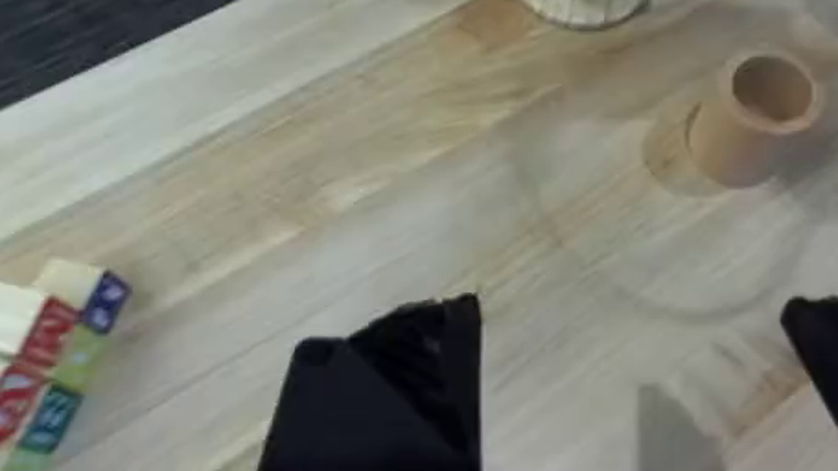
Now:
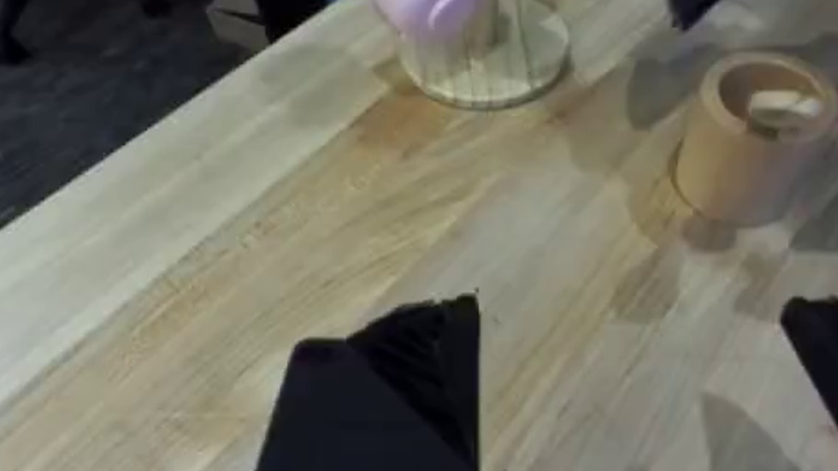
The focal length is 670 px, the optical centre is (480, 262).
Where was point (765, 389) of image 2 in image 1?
[683, 303]
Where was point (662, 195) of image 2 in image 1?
[674, 139]
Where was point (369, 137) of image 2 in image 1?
[465, 25]
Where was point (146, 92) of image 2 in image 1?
out of view
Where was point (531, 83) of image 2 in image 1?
[606, 15]
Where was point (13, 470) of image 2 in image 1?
[168, 203]
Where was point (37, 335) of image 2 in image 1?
[195, 115]
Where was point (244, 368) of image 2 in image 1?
[328, 180]
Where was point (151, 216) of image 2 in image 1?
[287, 46]
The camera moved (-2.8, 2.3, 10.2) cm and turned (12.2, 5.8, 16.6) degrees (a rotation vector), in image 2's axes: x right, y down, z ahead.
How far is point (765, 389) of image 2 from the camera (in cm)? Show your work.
In image 1: (683, 303)
Lens distortion: small
Corrected for the turn = (683, 303) rotated by (-12.2, -5.8, -16.6) degrees = (640, 394)
Disparity in x = 640 - 765 = -125 px
Pixels from centre = 640 - 480 = 160 px
Depth = (focal length · move right - pixels from centre · move ahead) / disparity = (670 · (-2.8) - 160 · 10.2) / (-125) = (-1876 - 1632) / (-125) = -3508 / (-125) = 28.1 cm
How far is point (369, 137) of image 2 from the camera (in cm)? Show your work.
In image 1: (465, 25)
Lens distortion: small
Corrected for the turn = (465, 25) rotated by (-12.2, -5.8, -16.6) degrees = (355, 196)
Disparity in y = 196 - 137 = 59 px
Pixels from centre = 196 - 262 = -66 px
Depth = (focal length · move down - pixels from centre · move ahead) / disparity = (670 · 2.3 - (-66) · 10.2) / 59 = (1541 - (-673.2)) / 59 = 2214.2 / 59 = 37.5 cm
